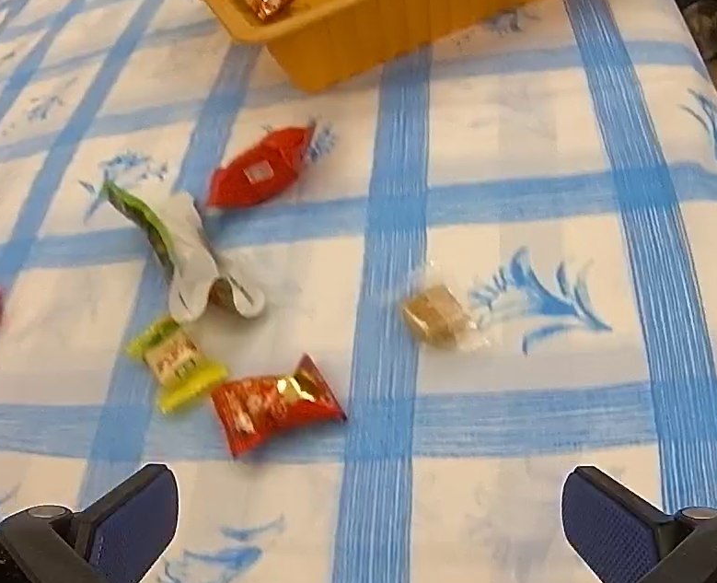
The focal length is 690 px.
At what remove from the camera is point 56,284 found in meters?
0.365

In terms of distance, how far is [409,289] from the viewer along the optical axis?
0.994ft

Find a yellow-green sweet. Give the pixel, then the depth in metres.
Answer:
[174,365], 0.293 metres

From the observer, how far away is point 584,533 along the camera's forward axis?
0.376ft

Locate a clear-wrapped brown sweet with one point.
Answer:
(438, 312)

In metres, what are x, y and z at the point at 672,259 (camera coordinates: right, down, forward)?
(0.136, -0.015, 0.277)

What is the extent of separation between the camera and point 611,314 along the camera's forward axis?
26.9 cm

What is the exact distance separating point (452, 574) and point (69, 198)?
0.329 m

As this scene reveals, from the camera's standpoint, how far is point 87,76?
51.4 cm

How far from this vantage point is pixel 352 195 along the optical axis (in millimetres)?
347

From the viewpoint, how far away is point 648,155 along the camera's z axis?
317 mm

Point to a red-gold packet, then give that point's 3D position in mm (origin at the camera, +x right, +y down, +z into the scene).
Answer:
(278, 402), at (-31, 43, 263)

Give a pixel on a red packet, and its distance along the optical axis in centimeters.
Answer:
[259,168], 34.4 centimeters

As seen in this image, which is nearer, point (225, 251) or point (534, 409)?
point (534, 409)

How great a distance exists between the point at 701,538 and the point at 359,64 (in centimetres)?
37.1

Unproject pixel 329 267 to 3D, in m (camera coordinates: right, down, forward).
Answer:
(-0.014, -0.011, 0.321)

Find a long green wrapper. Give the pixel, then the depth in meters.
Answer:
[179, 248], 0.315 meters

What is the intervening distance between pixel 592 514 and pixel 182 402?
212mm

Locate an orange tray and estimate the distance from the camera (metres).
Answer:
(418,28), 0.399 metres

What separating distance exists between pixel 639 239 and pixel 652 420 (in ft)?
0.291

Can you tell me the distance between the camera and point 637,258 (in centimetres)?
28.2

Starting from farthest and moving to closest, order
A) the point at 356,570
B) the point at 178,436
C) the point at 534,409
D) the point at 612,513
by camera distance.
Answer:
the point at 178,436 > the point at 534,409 > the point at 356,570 > the point at 612,513

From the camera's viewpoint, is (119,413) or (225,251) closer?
(119,413)
